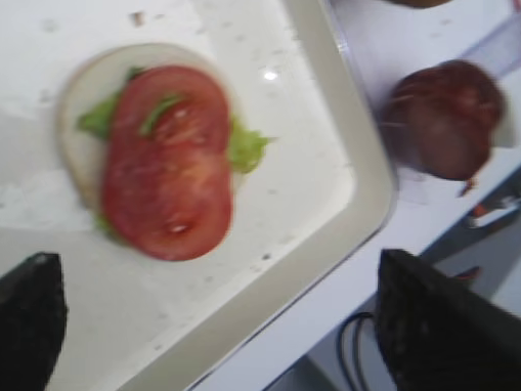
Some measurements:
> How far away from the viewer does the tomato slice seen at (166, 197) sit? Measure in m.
0.225 m
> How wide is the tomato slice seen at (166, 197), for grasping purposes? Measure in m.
0.059 m
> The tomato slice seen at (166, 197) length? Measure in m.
0.087 m
